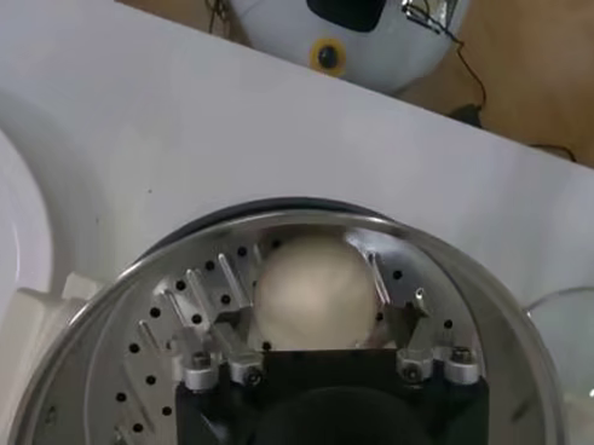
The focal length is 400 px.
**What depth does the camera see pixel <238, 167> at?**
Around 15.7 inches

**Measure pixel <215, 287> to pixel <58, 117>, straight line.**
Around 9.8 inches

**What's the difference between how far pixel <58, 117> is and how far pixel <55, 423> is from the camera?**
Around 6.4 inches

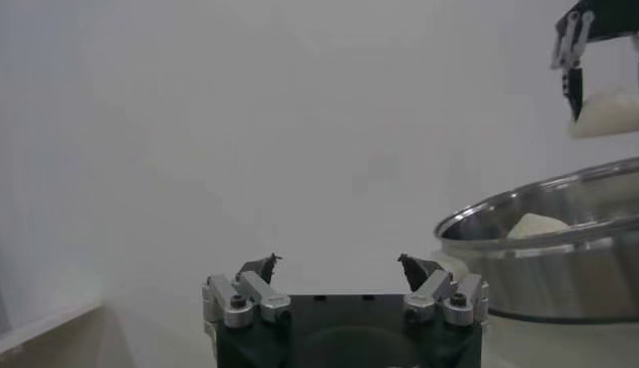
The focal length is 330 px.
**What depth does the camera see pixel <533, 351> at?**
Around 11.0 inches

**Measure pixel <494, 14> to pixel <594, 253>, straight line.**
Around 23.1 inches

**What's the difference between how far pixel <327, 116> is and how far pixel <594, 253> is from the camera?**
Around 16.5 inches

